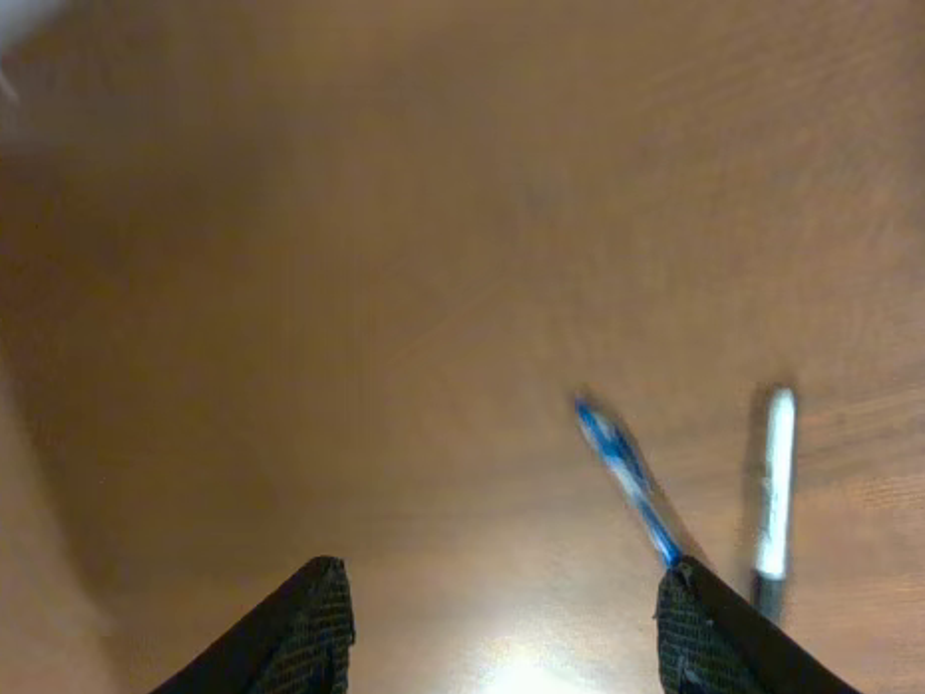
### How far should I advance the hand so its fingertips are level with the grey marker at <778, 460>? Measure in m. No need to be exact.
0.18 meters along the approach axis.

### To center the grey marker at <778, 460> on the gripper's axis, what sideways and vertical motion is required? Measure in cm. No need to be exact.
Shift 13 centimeters to the right and 11 centimeters down.

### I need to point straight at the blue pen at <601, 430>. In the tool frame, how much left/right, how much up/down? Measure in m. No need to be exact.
The in-plane displacement from the gripper axis to the blue pen at <601, 430> amounts to 0.05 meters to the right and 0.11 meters down.

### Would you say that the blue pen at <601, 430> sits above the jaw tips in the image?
Yes.

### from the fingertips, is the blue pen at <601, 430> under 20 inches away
Yes.

